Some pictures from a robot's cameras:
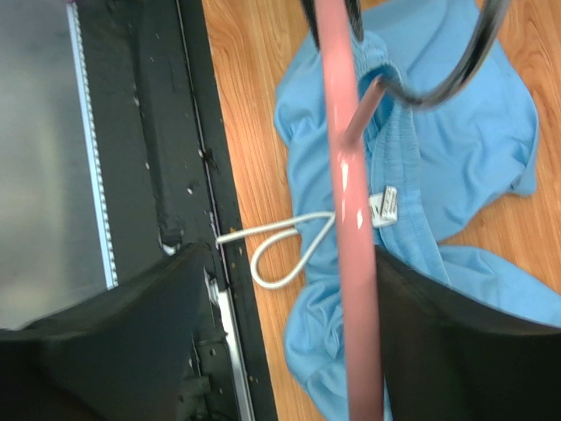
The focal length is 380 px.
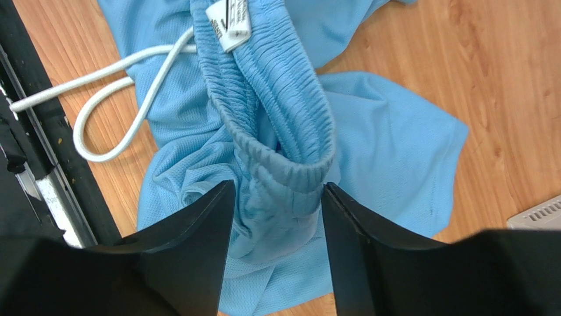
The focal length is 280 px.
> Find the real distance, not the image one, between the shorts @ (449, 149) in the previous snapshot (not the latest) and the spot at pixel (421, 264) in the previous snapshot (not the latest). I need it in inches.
6
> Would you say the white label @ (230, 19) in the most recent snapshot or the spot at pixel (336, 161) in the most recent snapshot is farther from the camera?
spot at pixel (336, 161) in the most recent snapshot
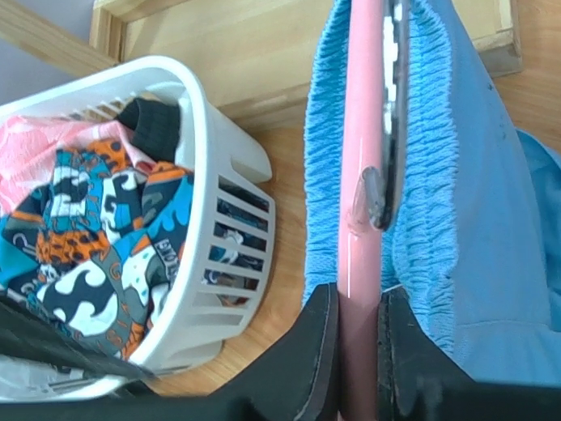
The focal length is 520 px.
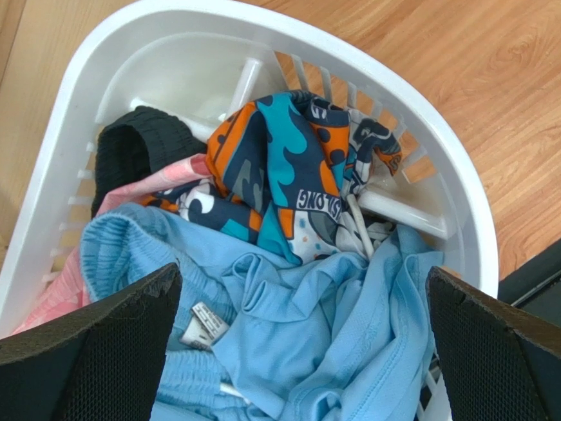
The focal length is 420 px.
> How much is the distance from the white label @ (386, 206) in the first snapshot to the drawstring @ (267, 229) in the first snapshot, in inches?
5
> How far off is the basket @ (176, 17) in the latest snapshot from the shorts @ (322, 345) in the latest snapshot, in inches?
10
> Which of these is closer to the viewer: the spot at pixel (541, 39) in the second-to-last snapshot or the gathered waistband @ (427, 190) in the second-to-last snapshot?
gathered waistband @ (427, 190) in the second-to-last snapshot
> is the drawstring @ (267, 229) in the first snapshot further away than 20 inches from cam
no
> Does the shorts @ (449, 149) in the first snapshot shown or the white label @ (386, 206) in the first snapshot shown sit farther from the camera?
shorts
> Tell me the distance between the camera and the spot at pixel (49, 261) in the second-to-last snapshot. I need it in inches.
24
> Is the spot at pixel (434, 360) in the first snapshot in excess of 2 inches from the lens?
yes
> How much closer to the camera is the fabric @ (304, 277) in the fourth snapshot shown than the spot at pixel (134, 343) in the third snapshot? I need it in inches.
9
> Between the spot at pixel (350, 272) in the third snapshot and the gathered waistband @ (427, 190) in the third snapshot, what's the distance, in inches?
3
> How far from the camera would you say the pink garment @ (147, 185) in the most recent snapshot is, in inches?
13
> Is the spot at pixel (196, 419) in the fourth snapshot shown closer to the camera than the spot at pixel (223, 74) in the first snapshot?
yes
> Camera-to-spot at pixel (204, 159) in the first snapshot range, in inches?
17
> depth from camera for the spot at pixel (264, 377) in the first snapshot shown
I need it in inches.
16
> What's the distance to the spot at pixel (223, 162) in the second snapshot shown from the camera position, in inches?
8
